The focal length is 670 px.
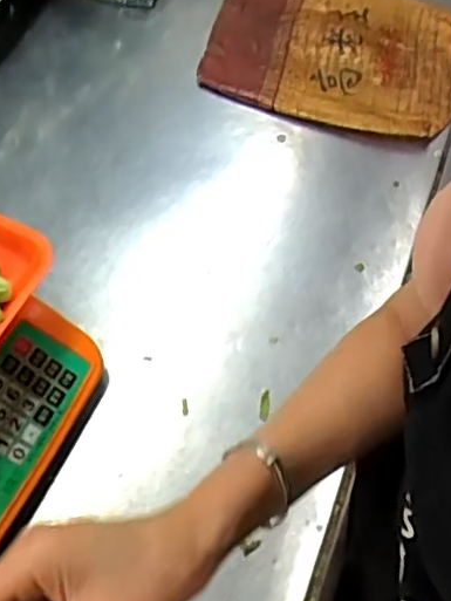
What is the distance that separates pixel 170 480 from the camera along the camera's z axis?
0.58 metres

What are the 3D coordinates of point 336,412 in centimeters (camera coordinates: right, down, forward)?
(6.5, 6.4, 40.2)

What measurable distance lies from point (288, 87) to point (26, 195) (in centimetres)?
31.2

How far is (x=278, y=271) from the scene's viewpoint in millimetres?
661

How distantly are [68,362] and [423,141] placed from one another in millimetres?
434

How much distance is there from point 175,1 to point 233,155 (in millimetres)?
252

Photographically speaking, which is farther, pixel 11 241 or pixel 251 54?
pixel 251 54

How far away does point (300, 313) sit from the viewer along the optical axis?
639 mm

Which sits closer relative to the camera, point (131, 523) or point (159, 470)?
point (131, 523)

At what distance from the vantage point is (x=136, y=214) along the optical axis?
27.67 inches

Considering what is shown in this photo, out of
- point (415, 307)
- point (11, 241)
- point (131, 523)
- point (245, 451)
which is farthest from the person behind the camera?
point (11, 241)

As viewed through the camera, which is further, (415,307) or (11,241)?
(11,241)

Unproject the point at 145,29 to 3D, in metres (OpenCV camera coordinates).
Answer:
(-0.098, -0.333, 0.798)

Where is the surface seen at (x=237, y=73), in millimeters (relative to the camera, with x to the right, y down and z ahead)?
(13, -264, 754)

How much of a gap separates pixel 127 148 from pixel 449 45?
1.319 feet

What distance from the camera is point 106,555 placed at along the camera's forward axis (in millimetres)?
319

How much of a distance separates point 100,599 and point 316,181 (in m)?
0.49

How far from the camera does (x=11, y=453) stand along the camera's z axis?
54.9 centimetres

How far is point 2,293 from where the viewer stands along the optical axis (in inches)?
20.39

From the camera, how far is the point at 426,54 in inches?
29.83

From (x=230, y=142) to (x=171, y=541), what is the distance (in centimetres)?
48.6

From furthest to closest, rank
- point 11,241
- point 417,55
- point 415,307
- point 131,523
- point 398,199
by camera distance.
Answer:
1. point 417,55
2. point 398,199
3. point 11,241
4. point 415,307
5. point 131,523

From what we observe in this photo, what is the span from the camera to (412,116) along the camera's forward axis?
2.364 feet
